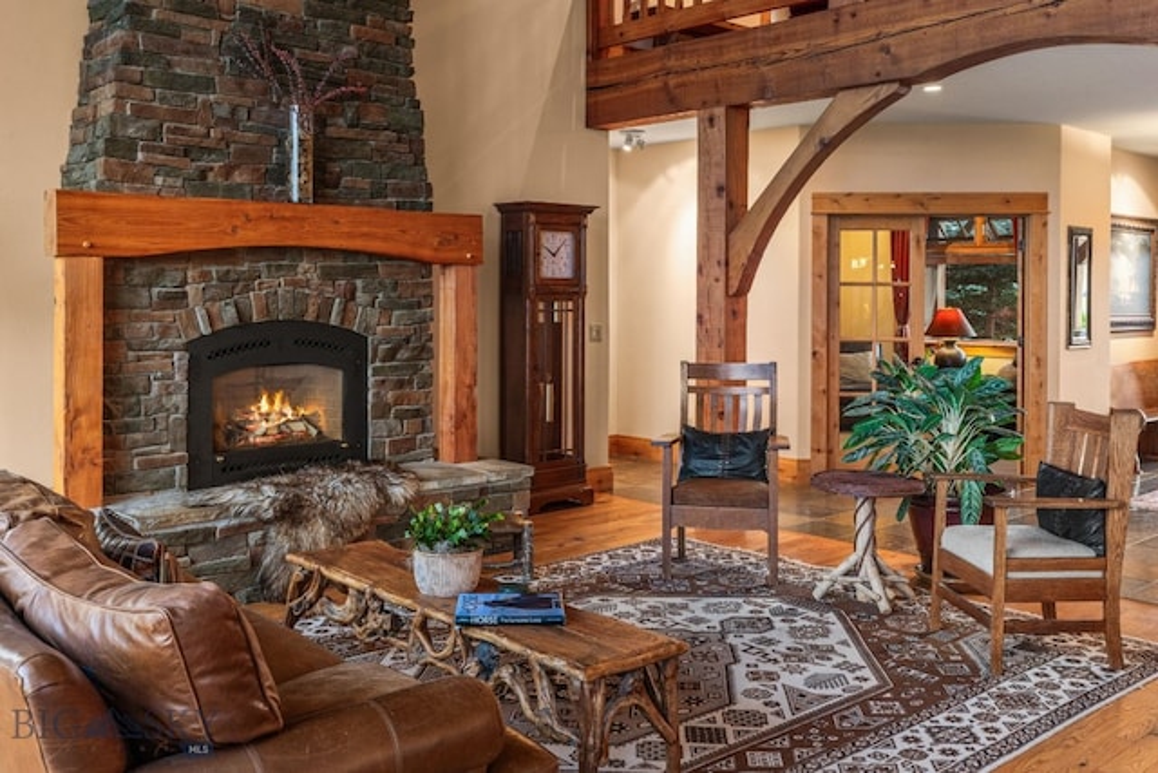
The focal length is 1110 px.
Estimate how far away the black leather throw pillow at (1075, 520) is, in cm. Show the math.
Endpoints: (1042, 462), (1102, 555)
Actual size ≈ 40.1 cm
Size in the image = √((1102 − 1042)² + (555 − 462)²) = 111 px
Depth = focal length × actual size ÷ size in the image = 1110 × 40.1 ÷ 111 = 401.0 cm
